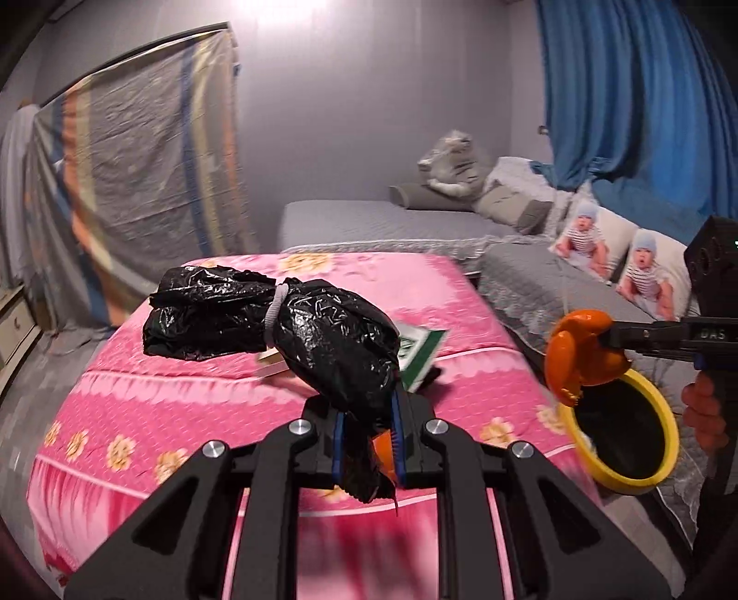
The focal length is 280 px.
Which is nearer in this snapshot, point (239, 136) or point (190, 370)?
point (190, 370)

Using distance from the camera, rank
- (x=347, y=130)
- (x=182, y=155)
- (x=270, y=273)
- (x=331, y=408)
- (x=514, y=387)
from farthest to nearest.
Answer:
(x=347, y=130), (x=182, y=155), (x=270, y=273), (x=514, y=387), (x=331, y=408)

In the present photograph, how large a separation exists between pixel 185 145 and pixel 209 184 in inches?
10.51

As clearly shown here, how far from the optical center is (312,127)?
5.403 ft

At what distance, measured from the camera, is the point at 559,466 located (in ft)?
0.683

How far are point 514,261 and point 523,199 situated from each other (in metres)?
0.758

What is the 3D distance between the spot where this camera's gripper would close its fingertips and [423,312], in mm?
348

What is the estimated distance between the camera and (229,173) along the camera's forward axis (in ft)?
3.998

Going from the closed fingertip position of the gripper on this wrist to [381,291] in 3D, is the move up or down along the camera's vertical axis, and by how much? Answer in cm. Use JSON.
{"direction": "up", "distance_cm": 5.1}

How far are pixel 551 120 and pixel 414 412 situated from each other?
2291 millimetres

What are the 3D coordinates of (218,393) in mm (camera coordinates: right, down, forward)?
(-188, 116, 303)

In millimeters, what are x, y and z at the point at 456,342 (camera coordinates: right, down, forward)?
(126, 62, 397)

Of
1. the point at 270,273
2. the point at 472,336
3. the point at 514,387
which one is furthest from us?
the point at 270,273

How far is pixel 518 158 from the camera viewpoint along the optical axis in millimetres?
1755

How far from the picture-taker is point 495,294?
1204 millimetres

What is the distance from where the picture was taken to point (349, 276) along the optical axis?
58.1 cm

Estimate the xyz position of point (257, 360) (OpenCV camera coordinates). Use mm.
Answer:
(-143, 76, 334)

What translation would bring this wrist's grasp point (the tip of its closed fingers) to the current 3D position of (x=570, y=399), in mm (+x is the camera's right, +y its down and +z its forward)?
(135, 32, 16)

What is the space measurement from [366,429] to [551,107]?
2.355 metres

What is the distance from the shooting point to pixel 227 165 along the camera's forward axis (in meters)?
1.191

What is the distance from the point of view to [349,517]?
18.8 cm

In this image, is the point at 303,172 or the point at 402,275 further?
the point at 303,172

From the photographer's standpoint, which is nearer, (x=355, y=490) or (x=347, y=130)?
(x=355, y=490)

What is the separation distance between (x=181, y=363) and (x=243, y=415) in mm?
149

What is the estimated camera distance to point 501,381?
322 millimetres

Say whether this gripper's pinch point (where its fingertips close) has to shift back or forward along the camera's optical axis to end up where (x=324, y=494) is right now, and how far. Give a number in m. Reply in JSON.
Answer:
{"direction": "forward", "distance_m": 0.077}

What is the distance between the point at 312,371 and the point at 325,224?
136.5 centimetres
